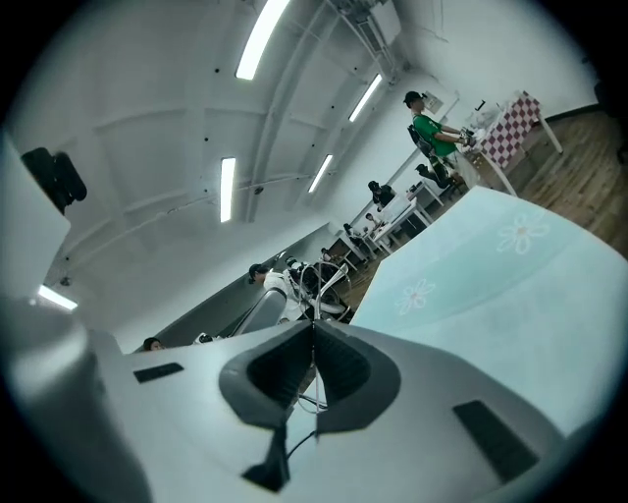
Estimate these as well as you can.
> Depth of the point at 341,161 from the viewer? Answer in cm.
Approximately 428.5 centimetres.
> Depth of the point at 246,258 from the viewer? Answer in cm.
Approximately 349.1 centimetres.
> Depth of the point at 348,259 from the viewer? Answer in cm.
Approximately 548.5 centimetres.
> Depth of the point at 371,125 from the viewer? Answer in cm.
Approximately 325.8 centimetres.
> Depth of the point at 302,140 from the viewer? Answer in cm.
Approximately 308.6 centimetres.
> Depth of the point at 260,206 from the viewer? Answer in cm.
Approximately 395.4 centimetres.
